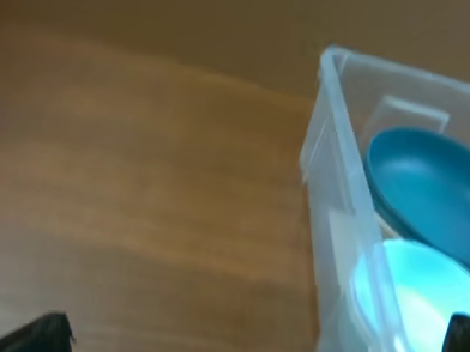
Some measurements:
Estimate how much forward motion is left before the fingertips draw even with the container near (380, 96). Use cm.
Estimated 40.1cm.
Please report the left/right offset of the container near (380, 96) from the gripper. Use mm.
About 146mm to the right, I think.
